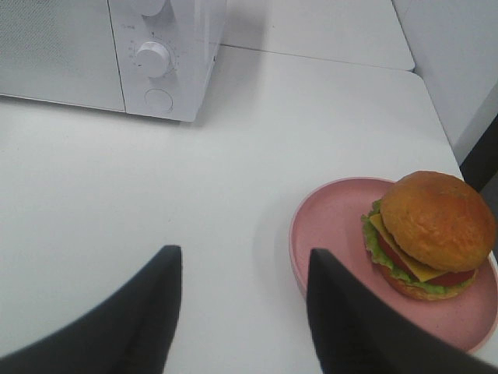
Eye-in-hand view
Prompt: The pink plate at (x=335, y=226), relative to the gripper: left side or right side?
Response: I'd say right.

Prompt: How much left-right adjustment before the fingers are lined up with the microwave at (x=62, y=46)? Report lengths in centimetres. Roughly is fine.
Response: Should be 20 cm left.

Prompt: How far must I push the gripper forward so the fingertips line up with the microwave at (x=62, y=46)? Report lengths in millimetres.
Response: 372 mm ahead.

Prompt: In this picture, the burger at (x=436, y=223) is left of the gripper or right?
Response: Should be right.

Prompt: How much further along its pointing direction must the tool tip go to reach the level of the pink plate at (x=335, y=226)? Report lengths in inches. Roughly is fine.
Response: Around 11 in forward.

